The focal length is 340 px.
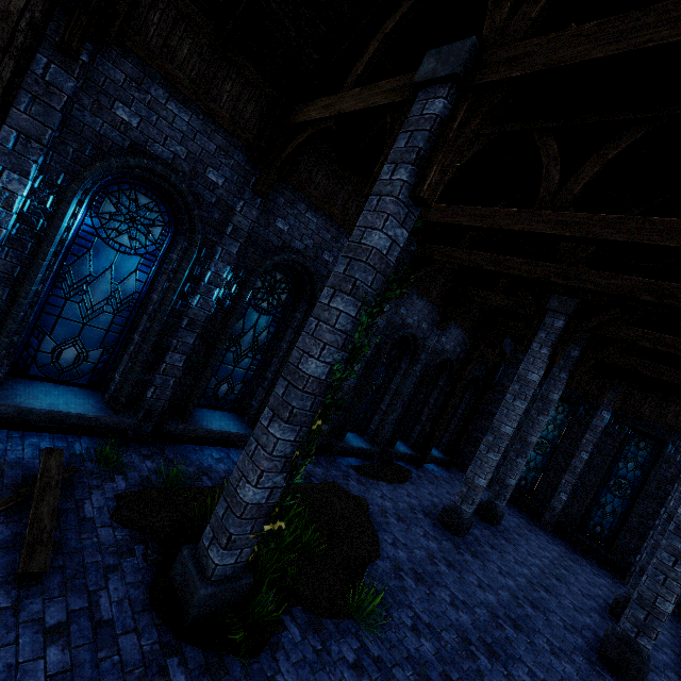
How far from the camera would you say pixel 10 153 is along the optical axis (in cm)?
433

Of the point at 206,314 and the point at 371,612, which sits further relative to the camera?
the point at 206,314

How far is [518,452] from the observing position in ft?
38.6

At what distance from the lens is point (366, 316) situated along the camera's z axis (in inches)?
155

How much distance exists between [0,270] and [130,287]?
1677 millimetres

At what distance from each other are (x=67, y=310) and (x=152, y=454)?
2.95 metres

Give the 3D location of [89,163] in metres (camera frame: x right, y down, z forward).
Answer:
(-3.60, -2.54, 4.89)

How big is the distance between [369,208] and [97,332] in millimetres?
5229

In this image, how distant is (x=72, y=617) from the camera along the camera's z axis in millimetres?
3332

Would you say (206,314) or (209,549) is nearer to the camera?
(209,549)

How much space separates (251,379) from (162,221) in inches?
156

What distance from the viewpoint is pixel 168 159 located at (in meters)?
5.47

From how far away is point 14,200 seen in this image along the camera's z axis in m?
4.49

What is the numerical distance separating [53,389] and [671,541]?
12.1m

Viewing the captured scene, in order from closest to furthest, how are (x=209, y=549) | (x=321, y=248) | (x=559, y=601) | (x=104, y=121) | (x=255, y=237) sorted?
1. (x=209, y=549)
2. (x=104, y=121)
3. (x=255, y=237)
4. (x=321, y=248)
5. (x=559, y=601)

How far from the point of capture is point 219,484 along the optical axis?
6555mm

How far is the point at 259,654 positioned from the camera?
12.6 ft

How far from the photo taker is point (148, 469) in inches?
236

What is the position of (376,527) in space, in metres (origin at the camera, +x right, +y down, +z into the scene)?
(0.82, 4.29, 7.82)

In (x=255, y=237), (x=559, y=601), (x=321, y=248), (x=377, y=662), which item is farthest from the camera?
(x=559, y=601)

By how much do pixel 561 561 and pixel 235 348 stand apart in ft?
42.0

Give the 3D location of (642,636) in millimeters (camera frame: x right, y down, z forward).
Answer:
(6032, 5926, 6809)

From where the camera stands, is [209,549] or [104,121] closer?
[209,549]
